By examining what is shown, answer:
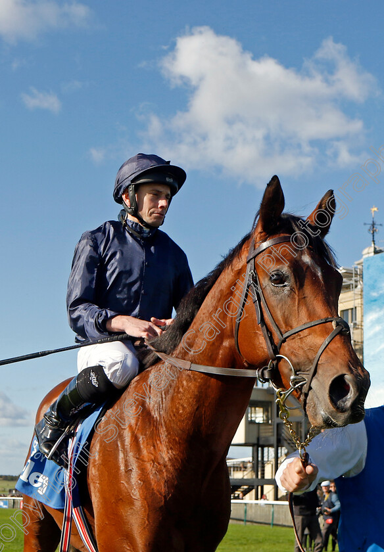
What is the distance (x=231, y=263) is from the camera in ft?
11.1

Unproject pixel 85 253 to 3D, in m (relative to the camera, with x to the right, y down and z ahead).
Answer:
(-0.70, -0.14, 3.97)

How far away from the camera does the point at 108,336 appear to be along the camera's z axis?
12.5 feet

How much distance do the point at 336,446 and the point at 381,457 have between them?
0.25 meters

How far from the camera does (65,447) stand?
12.5 feet

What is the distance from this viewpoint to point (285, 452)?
37.6 metres

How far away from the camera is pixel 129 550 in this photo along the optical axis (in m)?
3.11

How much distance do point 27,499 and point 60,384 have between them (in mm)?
868

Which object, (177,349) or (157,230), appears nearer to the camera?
(177,349)

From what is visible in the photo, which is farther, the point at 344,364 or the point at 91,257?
the point at 91,257

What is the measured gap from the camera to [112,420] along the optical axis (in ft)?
11.6

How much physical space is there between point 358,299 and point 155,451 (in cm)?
4608

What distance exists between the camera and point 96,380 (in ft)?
11.9

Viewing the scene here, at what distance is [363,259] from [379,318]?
9.01ft

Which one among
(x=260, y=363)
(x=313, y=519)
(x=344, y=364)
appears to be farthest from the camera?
(x=313, y=519)

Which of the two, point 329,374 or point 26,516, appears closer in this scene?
point 329,374

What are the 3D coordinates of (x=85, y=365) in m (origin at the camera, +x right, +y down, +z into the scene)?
(-0.69, 0.57, 3.91)

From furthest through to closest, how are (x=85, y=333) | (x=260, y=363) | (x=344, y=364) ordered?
(x=85, y=333) → (x=260, y=363) → (x=344, y=364)

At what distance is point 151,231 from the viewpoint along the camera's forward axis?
14.0ft

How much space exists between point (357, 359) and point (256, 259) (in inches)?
29.5

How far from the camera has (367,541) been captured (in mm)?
2699

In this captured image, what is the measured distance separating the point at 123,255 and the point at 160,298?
387 millimetres

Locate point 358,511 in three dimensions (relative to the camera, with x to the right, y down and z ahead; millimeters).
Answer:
(757, 1070, 2760)
